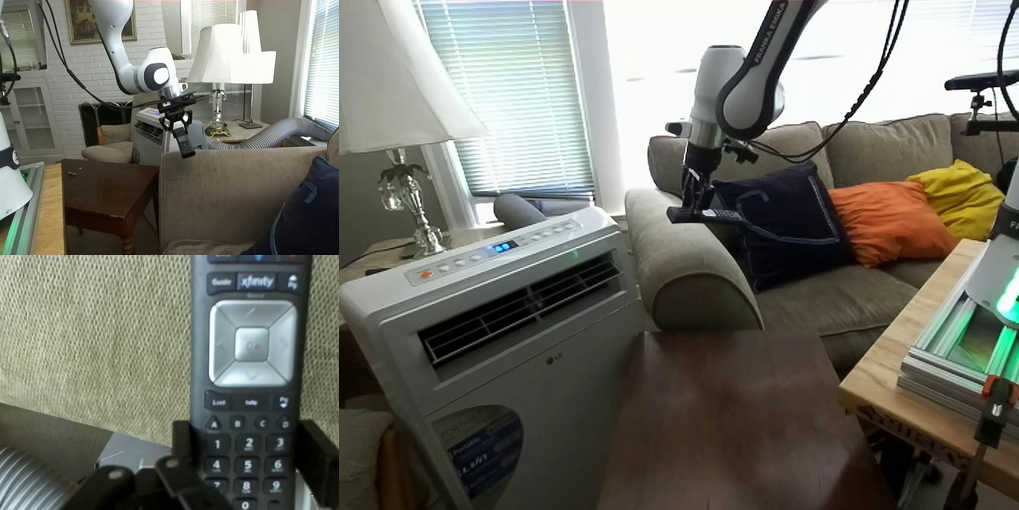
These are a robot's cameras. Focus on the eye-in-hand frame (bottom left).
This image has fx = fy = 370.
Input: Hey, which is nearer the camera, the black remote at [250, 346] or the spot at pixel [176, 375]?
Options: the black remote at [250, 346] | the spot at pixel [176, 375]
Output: the black remote at [250, 346]
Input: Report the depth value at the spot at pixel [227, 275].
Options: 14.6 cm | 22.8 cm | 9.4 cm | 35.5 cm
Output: 14.6 cm
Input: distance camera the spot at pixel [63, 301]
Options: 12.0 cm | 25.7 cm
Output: 25.7 cm
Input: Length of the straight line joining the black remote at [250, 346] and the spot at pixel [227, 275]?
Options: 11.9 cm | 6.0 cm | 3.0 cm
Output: 3.0 cm
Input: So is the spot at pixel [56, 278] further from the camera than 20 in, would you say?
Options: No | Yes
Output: No
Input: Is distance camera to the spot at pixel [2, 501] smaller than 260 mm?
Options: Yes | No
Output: No
